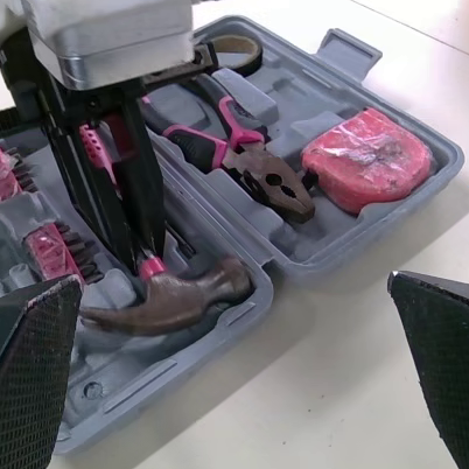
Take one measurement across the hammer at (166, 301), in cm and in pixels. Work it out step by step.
Real size: about 2.9 cm
Edges: (166, 268), (166, 333)
Size in pixels = 333 - 268 = 65 px
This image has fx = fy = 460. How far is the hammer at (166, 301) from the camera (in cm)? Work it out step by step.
Depth = focal length * real size / size in pixels = 460 * 2.9 / 65 = 20.5 cm
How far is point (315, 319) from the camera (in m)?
0.205
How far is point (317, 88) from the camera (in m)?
0.281
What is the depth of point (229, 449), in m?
0.181
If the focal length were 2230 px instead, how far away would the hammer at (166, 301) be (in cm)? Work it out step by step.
Depth = focal length * real size / size in pixels = 2230 * 2.9 / 65 = 99.5 cm
